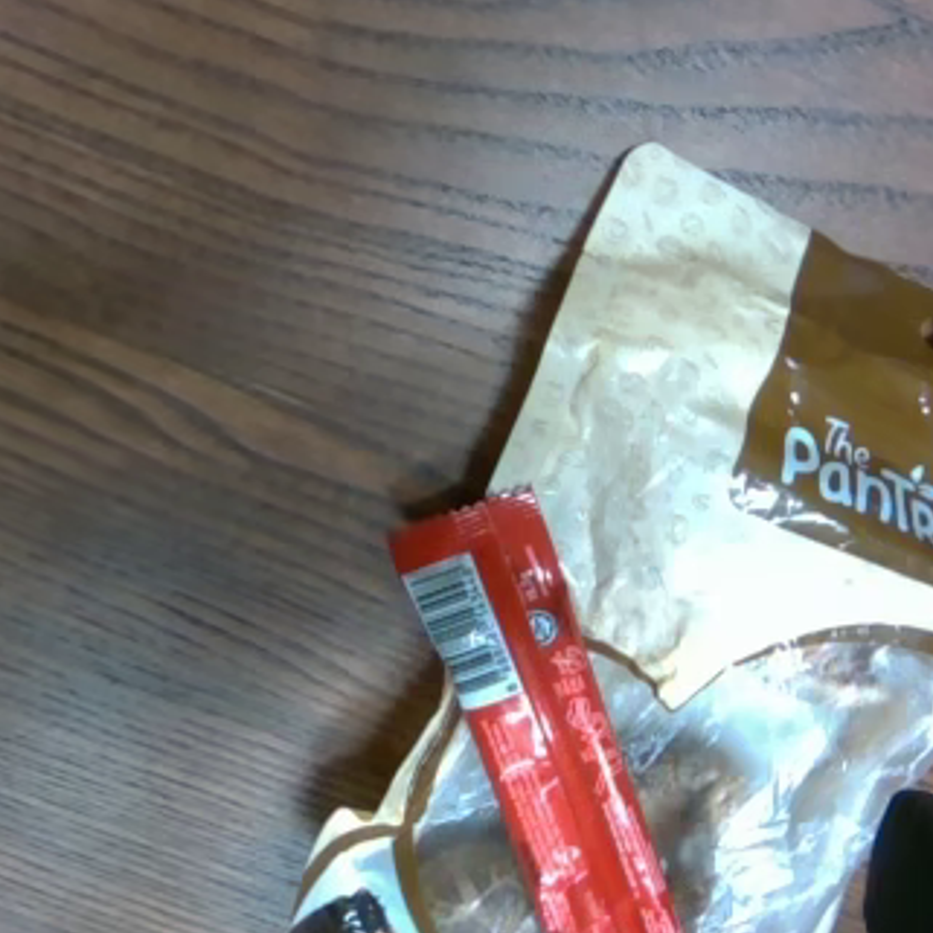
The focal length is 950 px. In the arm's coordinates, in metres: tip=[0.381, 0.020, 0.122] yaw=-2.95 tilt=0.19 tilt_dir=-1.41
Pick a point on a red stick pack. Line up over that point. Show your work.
Red stick pack: at (475, 556)
Where the gripper would land: (346, 514)
Offset right in the image ~ 0.027 m
Offset up in the image ~ -0.004 m
Image right, in the arm's axes = (cos(yaw), sin(yaw)) = (cos(-2.95), sin(-2.95)) = (-0.982, -0.190)
Image up, in the arm's axes = (-sin(yaw), cos(yaw)) = (0.190, -0.982)
Move = offset right * image right + offset up * image up = 0.027 * (-0.982, -0.190) + (-0.004) * (0.190, -0.982) = (-0.027, -0.001) m
New position = tip + move = (0.381, 0.020) + (-0.027, -0.001) = (0.354, 0.019) m
Length of the move = sqrt((-0.027)**2 + (-0.001)**2) = 0.027 m
Lined up already (within 0.02 m)? 0.027 >= 0.02, so no
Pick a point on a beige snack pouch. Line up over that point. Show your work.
Beige snack pouch: at (867, 495)
Where the gripper would land: (346, 514)
Offset right in the image ~ 0.106 m
Offset up in the image ~ 0.011 m
Image right, in the arm's axes = (cos(yaw), sin(yaw)) = (cos(-2.95), sin(-2.95)) = (-0.982, -0.190)
Image up, in the arm's axes = (-sin(yaw), cos(yaw)) = (0.190, -0.982)
Move = offset right * image right + offset up * image up = 0.106 * (-0.982, -0.190) + 0.011 * (0.190, -0.982) = (-0.102, -0.031) m
New position = tip + move = (0.381, 0.020) + (-0.102, -0.031) = (0.279, -0.011) m
Length of the move = sqrt((-0.102)**2 + (-0.031)**2) = 0.107 m
Lined up already (within 0.02 m)? 0.107 >= 0.02, so no
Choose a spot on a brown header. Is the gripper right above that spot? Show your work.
Brown header: at (908, 411)
Where the gripper would land: (346, 514)
Offset right in the image ~ 0.115 m
Offset up in the image ~ 0.028 m
Image right, in the arm's axes = (cos(yaw), sin(yaw)) = (cos(-2.95), sin(-2.95)) = (-0.982, -0.190)
Image up, in the arm's axes = (-sin(yaw), cos(yaw)) = (0.190, -0.982)
Move = offset right * image right + offset up * image up = 0.115 * (-0.982, -0.190) + 0.028 * (0.190, -0.982) = (-0.108, -0.049) m
New position = tip + move = (0.381, 0.020) + (-0.108, -0.049) = (0.273, -0.029) m
Length of the move = sqrt((-0.108)**2 + (-0.049)**2) = 0.119 m
Lined up (within 0.02 m)? 0.119 >= 0.02, so no
